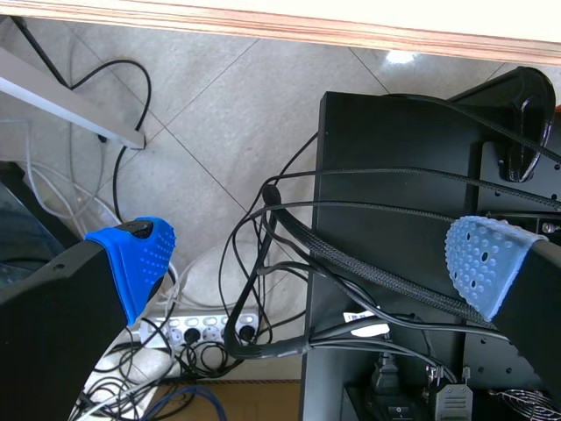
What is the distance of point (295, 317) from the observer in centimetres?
85.3

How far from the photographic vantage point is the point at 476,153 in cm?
34.9

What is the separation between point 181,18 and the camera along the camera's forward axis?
0.356 ft

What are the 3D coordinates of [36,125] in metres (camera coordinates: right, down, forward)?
(-0.581, -0.215, 0.802)

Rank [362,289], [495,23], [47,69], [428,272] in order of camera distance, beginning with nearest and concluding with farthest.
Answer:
[495,23] < [362,289] < [428,272] < [47,69]

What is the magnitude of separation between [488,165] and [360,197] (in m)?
0.13

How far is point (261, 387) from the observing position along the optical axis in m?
0.84

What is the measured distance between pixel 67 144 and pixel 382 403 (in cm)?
85.4

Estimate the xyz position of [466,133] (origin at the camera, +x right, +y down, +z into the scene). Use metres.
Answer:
(0.186, -0.085, 0.348)

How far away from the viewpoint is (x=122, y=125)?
698 millimetres

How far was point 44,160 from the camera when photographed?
2.653ft

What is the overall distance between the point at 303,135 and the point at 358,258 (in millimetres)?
544

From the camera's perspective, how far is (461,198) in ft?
1.15

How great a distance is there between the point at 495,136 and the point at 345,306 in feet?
0.76

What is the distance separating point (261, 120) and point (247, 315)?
1.530 feet

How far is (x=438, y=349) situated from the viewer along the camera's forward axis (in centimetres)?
35.8

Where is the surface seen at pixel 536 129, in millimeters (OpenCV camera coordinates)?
(238, -83, 321)

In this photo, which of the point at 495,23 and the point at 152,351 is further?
the point at 152,351

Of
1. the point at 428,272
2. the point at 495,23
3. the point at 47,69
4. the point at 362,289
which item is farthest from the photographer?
the point at 47,69

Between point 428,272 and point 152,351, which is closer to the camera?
point 428,272

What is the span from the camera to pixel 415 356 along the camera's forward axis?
0.33m

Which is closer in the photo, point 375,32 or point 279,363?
point 375,32

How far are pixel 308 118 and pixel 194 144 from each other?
281 millimetres
